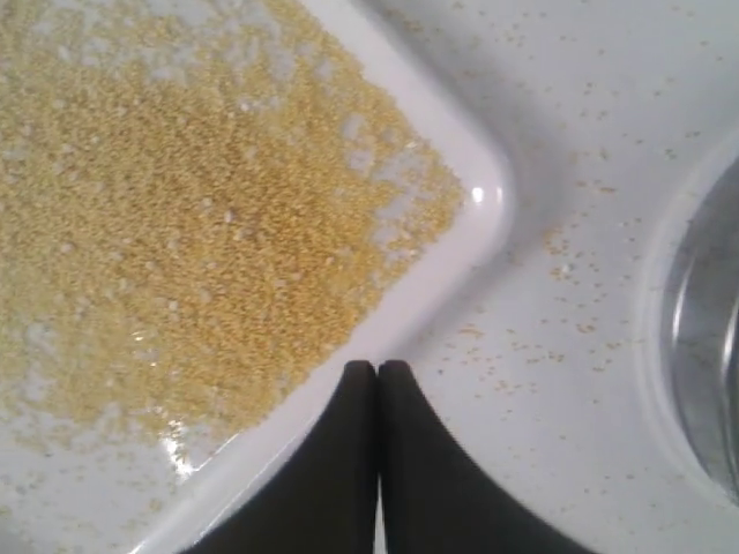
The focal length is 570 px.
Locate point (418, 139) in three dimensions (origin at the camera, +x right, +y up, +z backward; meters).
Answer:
(0.019, 0.042, -0.213)

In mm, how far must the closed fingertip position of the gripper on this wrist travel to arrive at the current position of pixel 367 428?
32

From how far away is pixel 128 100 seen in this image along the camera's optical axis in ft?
0.657

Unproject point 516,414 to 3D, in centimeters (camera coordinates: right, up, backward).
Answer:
(6.2, -6.9, -23.9)

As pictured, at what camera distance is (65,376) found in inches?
8.57

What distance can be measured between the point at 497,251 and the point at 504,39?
0.079 m

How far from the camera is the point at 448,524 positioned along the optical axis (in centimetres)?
6.4

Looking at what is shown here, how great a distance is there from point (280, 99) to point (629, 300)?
0.523 ft

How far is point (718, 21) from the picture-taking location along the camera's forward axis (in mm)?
216

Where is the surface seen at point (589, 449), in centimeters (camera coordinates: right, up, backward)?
(9.4, -8.4, -24.3)

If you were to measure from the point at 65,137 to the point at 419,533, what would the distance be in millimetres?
191

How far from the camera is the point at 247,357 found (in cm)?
22.1

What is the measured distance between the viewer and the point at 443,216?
21.9cm

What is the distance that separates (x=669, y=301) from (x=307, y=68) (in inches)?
6.68

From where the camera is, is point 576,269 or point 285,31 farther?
point 576,269

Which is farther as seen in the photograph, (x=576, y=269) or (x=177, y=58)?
(x=576, y=269)

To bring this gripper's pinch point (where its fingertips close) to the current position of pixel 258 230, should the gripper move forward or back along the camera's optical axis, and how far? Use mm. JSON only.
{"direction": "forward", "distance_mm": 92}

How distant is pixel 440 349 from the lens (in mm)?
232

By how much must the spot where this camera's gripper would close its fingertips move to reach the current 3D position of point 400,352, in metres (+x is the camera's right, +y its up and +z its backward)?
(0.011, -0.009, -0.109)

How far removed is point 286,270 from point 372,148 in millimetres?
56

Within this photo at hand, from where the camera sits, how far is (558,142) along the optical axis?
0.219 meters

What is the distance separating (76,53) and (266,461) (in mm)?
165

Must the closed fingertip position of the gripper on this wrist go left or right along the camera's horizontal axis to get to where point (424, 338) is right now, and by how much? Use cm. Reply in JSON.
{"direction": "right", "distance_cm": 2.1}

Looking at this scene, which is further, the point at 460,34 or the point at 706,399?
the point at 706,399

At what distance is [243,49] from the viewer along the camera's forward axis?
201 millimetres
